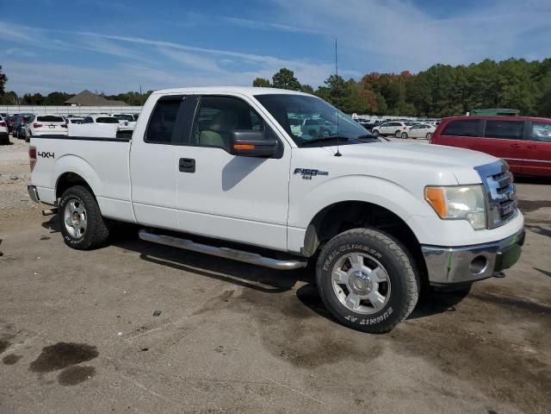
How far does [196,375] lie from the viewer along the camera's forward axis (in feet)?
11.0

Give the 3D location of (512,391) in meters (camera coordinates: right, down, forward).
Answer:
(1.52, 1.18, 3.14)

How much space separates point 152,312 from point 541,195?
378 inches

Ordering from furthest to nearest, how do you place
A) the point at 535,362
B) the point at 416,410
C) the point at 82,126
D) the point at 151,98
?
the point at 82,126, the point at 151,98, the point at 535,362, the point at 416,410

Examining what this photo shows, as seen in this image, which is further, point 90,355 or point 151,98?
point 151,98

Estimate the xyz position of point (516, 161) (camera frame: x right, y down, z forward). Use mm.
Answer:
(6047, -1136, 12352)

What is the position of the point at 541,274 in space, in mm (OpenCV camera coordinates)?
(2929, 743, 5402)

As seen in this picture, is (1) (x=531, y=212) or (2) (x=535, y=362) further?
(1) (x=531, y=212)

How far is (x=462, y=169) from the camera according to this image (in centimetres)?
362

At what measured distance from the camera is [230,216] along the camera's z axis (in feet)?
15.1

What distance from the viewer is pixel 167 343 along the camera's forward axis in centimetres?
380

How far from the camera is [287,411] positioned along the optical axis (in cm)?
295

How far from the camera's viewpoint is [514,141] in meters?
12.3

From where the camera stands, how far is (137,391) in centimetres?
315

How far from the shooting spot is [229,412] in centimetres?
294

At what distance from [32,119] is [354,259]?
31.7 m

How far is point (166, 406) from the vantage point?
2992mm

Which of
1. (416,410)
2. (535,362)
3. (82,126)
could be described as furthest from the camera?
(82,126)

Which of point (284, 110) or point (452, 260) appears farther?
point (284, 110)

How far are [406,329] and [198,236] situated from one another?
250 cm

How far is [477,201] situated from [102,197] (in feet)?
13.5

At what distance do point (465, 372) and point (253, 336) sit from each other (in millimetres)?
1578

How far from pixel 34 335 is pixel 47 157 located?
3.09 metres
